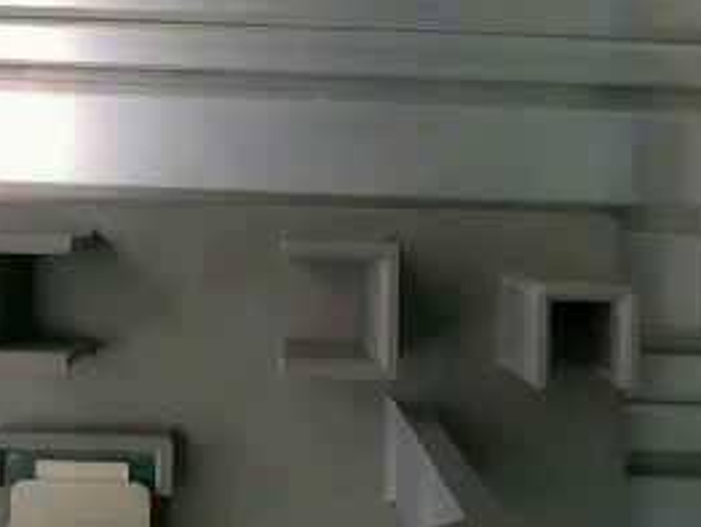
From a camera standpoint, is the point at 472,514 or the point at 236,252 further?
the point at 236,252

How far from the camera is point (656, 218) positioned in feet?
1.160

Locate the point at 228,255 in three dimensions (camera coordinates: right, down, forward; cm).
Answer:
(-3.9, -0.3, 33.9)

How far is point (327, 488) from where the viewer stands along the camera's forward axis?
13.66 inches

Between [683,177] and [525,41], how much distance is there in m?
0.069

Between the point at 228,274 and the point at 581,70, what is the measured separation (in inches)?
5.24

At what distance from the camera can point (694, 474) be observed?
36.2 centimetres

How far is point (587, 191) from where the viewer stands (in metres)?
0.351

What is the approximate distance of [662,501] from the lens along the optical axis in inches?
14.22

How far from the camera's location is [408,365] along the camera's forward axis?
34.6 centimetres

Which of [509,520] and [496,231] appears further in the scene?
[496,231]

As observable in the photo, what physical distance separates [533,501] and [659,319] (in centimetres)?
7.2

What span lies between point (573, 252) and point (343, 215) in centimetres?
7.5

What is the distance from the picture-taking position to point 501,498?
0.351 meters

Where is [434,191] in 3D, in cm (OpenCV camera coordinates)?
(2.7, -2.4, 34.8)

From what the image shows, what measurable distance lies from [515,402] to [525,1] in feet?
0.427

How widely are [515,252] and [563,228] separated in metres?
0.017

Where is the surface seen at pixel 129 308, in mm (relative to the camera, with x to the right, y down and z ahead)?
(-71, 14, 338)

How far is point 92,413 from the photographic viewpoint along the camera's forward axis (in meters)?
0.340

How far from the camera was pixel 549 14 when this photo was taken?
0.346 metres
